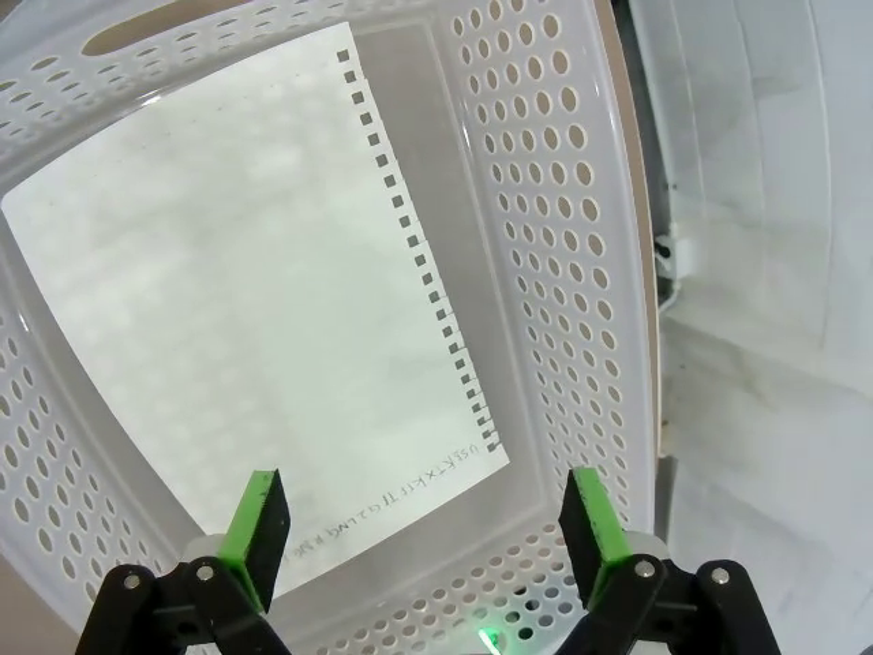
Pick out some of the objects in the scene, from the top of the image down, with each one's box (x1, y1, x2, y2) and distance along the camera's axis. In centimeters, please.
- white plastic basket: [0, 0, 659, 655]; 17.4 cm
- white paper sheet: [3, 25, 507, 591]; 16.9 cm

